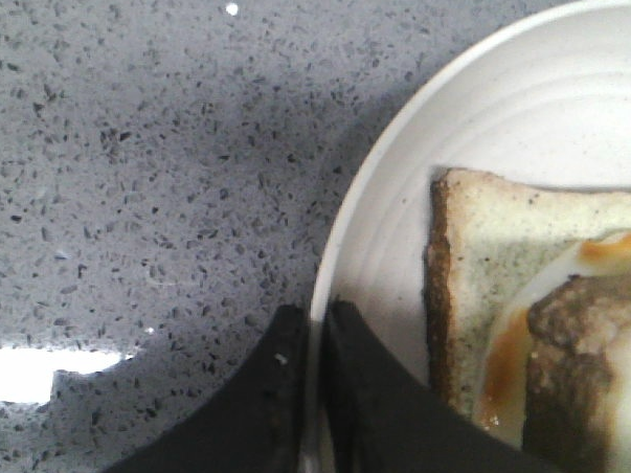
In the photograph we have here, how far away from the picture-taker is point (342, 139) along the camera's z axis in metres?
0.14

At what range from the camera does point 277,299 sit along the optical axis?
13.9 cm

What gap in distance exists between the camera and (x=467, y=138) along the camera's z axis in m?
0.14

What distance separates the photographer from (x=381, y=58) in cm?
14.7

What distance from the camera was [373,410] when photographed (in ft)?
0.25

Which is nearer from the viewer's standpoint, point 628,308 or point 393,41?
point 628,308

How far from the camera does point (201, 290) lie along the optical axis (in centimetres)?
13.7

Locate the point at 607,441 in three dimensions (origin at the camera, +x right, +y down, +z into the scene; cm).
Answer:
(5.5, 3.8, 9.8)

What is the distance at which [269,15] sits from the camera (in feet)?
0.47

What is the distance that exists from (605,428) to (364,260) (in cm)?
6.0

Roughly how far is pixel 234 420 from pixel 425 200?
8.4 centimetres

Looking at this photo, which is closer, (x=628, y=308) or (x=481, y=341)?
(x=628, y=308)

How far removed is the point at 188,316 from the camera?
5.36 inches

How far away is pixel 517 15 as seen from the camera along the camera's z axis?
0.503ft

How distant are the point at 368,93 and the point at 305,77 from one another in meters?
0.02

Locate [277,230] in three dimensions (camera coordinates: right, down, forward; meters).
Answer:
(-0.010, -0.002, 0.140)

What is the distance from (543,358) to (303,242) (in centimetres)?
6.5

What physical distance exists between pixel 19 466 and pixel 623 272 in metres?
0.15

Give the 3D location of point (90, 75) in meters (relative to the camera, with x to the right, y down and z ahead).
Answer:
(-0.060, -0.043, 0.136)

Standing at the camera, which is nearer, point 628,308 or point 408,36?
point 628,308

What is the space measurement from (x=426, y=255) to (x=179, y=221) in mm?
67
